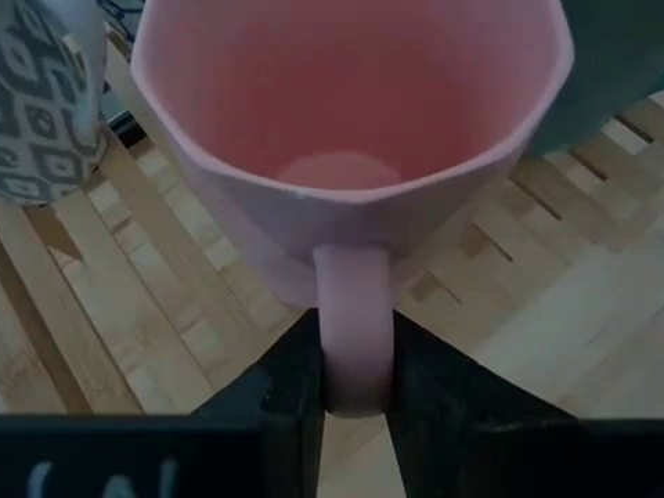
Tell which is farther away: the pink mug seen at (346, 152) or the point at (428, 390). pink mug seen at (346, 152)
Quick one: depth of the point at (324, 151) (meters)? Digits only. 0.161
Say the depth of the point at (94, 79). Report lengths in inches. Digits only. 6.1
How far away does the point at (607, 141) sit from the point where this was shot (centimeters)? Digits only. 19.1
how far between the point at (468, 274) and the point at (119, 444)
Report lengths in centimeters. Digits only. 15.8
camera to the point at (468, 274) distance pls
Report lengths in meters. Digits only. 0.176
